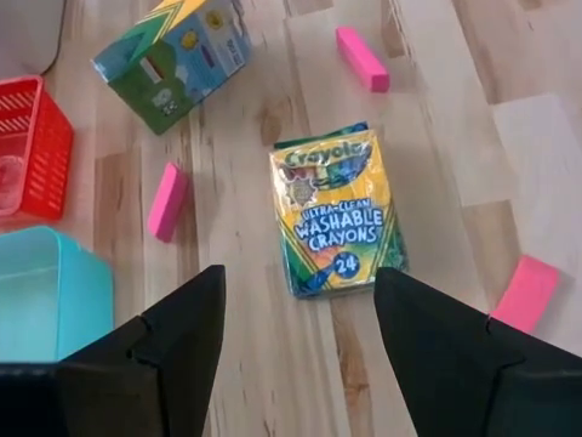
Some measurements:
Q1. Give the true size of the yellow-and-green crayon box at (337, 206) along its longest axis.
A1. It's about 100mm long.

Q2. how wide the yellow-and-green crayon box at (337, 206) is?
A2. It's about 71mm across.

